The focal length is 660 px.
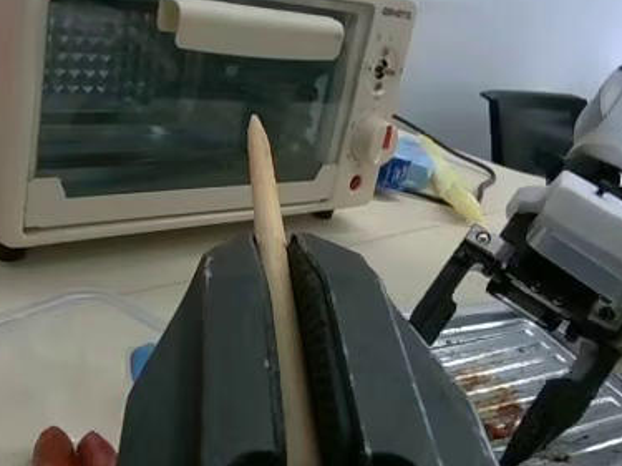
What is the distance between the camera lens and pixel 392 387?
6.7 cm

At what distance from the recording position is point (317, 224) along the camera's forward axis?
0.589 meters

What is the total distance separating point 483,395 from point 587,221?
0.142 m

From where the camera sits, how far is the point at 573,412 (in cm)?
30.5

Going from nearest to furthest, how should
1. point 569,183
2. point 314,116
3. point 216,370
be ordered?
point 216,370
point 569,183
point 314,116

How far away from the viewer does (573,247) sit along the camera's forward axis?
27.2cm

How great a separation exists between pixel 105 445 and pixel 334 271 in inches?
8.25

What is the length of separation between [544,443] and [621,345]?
0.055m

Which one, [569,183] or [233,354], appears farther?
[569,183]

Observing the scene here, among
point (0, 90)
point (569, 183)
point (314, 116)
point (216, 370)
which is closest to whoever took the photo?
point (216, 370)

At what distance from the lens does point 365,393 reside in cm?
6.5

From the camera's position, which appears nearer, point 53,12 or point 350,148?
point 53,12

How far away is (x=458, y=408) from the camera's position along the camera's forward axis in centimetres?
6.8

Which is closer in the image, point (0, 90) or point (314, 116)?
point (0, 90)

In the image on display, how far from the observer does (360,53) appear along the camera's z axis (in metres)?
0.515

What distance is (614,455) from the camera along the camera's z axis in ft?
1.157

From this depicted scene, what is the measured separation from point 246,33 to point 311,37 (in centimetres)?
5.8

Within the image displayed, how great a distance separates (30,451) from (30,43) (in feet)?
0.693

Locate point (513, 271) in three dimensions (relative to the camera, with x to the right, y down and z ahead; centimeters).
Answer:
(8.7, 1.6, 29.9)

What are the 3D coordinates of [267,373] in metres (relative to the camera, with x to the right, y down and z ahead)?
(-0.004, 0.014, 0.066)

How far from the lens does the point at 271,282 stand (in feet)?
0.294

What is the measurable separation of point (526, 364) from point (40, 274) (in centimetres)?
30.5

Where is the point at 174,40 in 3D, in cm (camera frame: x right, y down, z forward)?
(-8.6, -12.2, 40.4)
